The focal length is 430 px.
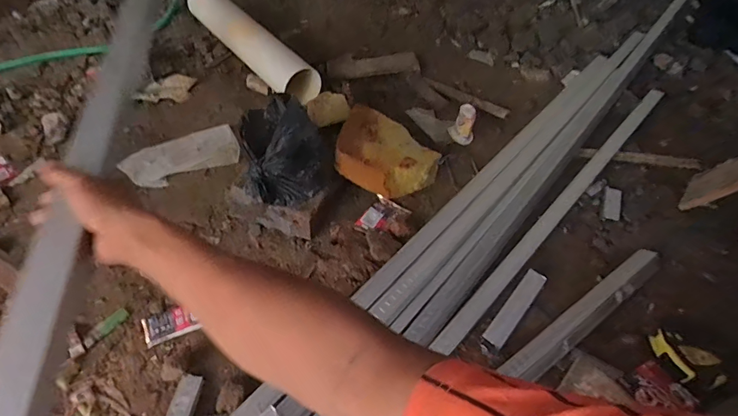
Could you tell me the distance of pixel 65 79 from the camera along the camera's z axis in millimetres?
1234

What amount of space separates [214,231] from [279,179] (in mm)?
199

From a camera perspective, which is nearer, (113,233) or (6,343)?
(6,343)

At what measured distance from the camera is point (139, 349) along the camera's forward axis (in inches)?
30.30

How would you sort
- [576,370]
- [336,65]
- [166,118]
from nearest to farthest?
[576,370] → [166,118] → [336,65]

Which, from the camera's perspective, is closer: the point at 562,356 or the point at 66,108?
the point at 562,356

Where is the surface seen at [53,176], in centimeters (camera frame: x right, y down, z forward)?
(-29.7, -3.0, 40.5)

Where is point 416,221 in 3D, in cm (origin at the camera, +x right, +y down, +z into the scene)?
(10.4, 3.1, 94.7)

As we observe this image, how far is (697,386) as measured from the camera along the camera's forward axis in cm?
69.1

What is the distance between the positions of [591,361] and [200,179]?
0.885 meters

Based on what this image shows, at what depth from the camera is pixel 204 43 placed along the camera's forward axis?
1365mm

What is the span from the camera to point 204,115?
1.157 meters

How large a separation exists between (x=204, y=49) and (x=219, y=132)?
43.4cm

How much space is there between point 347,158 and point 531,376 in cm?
53.0

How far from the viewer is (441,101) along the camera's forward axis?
3.901 feet

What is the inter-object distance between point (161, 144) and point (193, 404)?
2.115 feet

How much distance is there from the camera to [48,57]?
1.269 meters

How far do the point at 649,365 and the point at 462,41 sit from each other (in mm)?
1120

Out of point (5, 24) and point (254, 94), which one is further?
point (5, 24)

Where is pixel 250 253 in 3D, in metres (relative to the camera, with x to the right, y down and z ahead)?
(-0.248, 0.094, 0.901)

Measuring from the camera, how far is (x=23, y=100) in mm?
1165

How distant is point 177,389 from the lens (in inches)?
27.76

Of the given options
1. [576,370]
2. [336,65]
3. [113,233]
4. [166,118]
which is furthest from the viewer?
[336,65]
